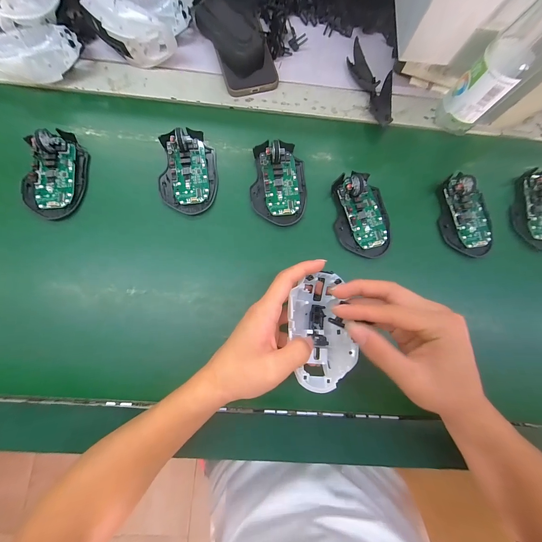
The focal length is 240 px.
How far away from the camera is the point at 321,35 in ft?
1.240

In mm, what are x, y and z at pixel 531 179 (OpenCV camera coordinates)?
(375, -132, 345)

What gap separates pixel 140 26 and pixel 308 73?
23.0cm

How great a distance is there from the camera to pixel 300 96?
0.357 metres

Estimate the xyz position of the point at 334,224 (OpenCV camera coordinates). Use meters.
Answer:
(0.085, -0.063, 0.324)

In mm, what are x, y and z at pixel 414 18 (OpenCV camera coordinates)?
(174, -306, 291)

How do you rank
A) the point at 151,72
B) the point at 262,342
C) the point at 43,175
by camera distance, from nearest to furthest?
1. the point at 262,342
2. the point at 43,175
3. the point at 151,72

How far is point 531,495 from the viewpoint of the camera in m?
0.213

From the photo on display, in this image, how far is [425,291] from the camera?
707 mm

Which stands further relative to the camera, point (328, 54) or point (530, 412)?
point (530, 412)

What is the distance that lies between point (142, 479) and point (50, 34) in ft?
1.800

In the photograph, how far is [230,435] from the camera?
0.330m

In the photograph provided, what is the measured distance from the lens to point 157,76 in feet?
1.138

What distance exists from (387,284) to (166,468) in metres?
1.204

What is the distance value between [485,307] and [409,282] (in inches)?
7.87

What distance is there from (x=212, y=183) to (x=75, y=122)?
261 mm

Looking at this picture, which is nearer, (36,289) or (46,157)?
(46,157)

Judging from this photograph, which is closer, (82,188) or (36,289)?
(82,188)

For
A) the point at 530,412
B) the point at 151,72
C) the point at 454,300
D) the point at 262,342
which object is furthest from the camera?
the point at 454,300

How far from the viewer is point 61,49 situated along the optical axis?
30.4 cm

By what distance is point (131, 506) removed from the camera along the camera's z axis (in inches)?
8.92

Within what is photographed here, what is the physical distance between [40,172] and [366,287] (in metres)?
0.409

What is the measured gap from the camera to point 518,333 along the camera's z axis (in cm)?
50.6
